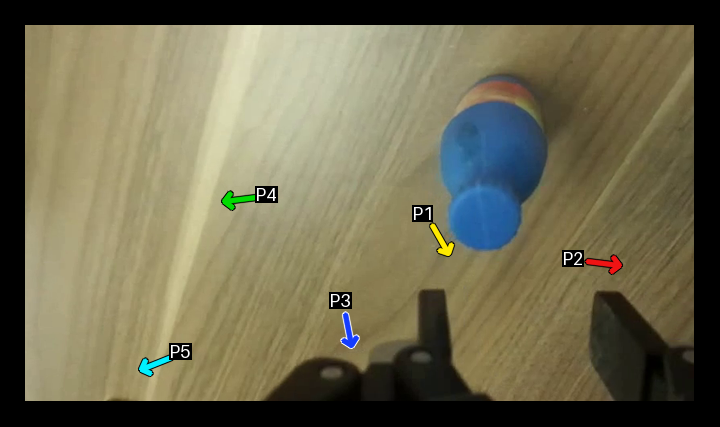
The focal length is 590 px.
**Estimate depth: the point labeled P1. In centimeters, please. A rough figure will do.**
26

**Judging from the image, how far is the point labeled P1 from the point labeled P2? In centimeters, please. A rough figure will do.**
7

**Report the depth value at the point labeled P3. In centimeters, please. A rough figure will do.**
30

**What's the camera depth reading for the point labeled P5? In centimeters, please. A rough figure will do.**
34

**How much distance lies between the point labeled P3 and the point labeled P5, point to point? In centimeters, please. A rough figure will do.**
13

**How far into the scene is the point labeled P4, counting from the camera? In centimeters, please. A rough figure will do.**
28

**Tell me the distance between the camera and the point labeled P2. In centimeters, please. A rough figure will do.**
24

